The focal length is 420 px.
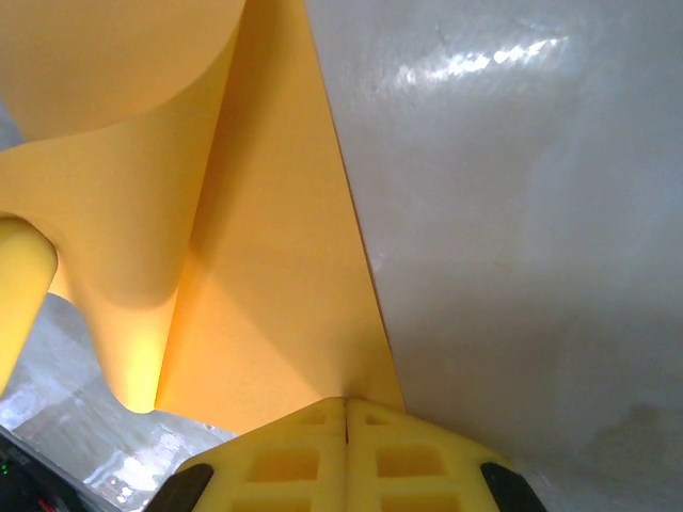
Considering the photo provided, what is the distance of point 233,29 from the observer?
60 mm

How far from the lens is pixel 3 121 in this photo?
116mm

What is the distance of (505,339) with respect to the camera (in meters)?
0.064

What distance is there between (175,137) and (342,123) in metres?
0.027

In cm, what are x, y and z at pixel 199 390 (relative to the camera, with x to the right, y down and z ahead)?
(-4.2, 3.8, 12.3)

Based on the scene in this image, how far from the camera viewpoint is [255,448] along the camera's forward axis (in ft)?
0.226

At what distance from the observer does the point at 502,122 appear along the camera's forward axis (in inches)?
1.98

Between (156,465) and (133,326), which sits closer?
(133,326)

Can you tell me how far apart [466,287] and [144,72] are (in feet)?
0.229

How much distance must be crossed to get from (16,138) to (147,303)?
0.069m

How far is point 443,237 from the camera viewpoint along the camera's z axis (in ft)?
0.202

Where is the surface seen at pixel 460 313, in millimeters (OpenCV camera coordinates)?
(19, 8, 66)

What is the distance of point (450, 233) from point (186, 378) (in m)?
0.095

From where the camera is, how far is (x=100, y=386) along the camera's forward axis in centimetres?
18.2

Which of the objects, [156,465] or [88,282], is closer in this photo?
[88,282]

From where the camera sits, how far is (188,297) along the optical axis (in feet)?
0.331

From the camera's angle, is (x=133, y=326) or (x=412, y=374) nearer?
(x=412, y=374)

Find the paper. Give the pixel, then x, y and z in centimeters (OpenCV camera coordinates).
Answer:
(268, 277), at (-1.5, 0.3, 8.4)
